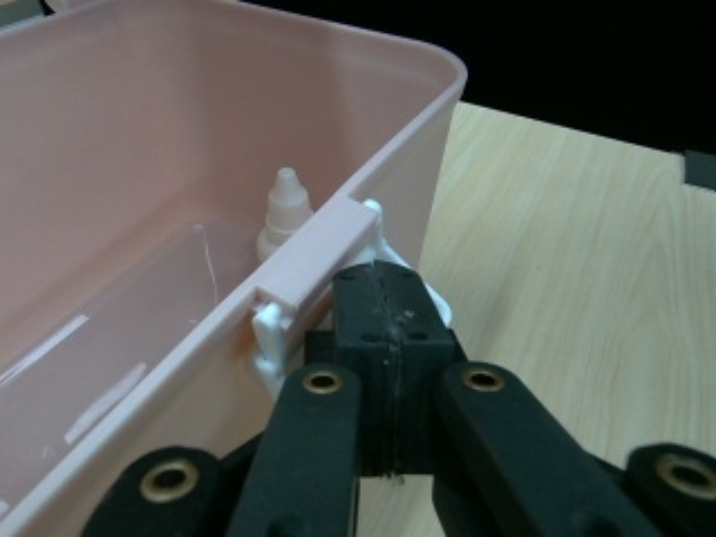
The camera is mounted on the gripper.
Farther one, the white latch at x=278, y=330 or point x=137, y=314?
I'd go with point x=137, y=314.
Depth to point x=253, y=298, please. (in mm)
Roughly 89 millimeters from the viewpoint.
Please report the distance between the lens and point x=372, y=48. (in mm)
Somewhere near 180 millimeters.
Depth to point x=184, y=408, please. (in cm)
Depth: 8.5 centimeters.
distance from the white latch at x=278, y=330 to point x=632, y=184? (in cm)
Around 33.5 centimeters, point to point.
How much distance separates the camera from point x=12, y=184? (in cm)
Roughly 19.1 centimeters.
